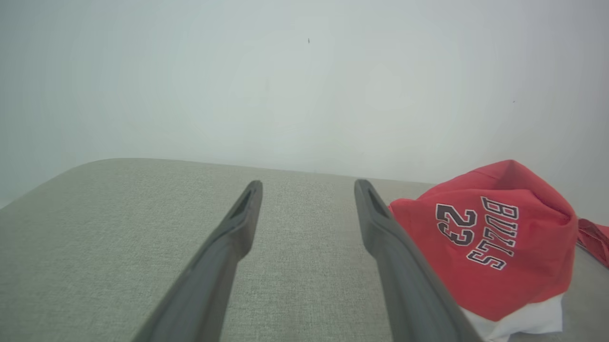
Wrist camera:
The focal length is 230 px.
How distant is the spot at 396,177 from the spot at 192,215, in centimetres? Straight line: 54.6 centimetres.
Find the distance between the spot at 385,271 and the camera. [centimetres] It's 7.3 centimetres away.
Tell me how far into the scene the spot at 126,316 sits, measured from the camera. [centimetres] Its depth is about 17.4 centimetres.
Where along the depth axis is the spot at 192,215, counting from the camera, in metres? 0.279 metres from the camera.
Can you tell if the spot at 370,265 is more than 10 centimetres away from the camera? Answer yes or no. Yes.
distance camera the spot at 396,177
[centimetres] Close to 64.6 centimetres.
